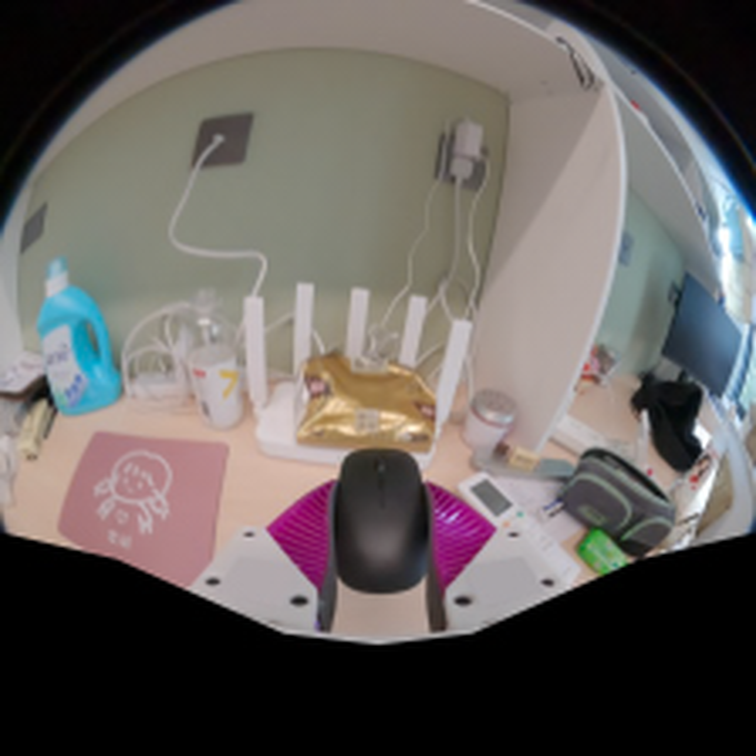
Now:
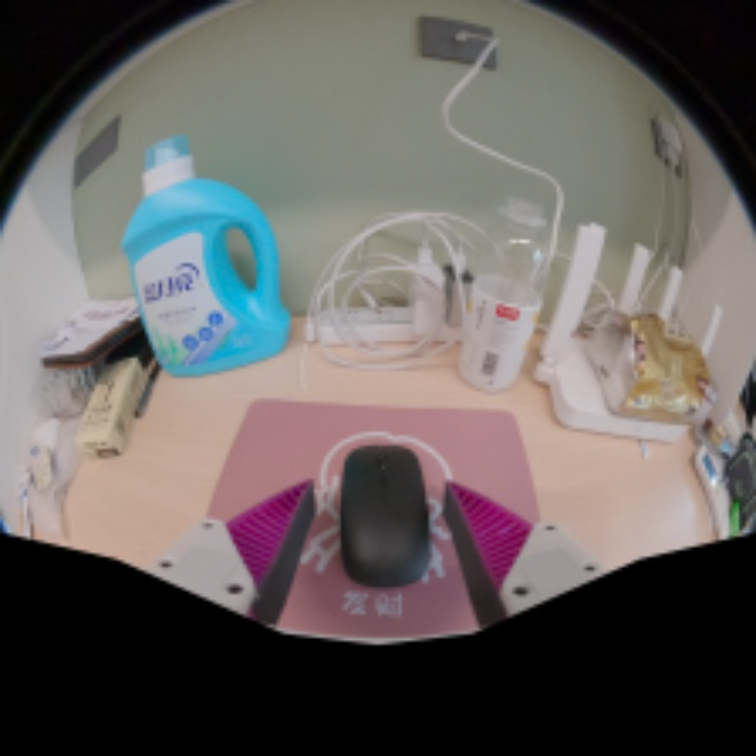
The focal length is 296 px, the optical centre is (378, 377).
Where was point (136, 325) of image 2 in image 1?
[44, 378]
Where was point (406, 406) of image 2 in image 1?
[163, 438]
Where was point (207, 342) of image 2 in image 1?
[75, 394]
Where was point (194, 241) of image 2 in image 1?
[66, 331]
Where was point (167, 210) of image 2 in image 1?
[54, 310]
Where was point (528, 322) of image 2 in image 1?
[216, 378]
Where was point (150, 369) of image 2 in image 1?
[53, 407]
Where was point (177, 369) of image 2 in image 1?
[63, 409]
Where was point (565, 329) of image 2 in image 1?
[257, 378]
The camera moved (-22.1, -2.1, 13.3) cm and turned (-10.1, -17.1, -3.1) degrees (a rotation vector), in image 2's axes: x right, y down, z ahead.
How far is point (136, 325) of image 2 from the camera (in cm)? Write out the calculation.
Same point in image 1: (44, 378)
Lens distortion: too large to triangulate
Estimated depth ≈ 29.0 cm
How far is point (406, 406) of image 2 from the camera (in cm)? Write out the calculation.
Same point in image 1: (163, 438)
Lens distortion: too large to triangulate
Estimated depth ≈ 27.7 cm
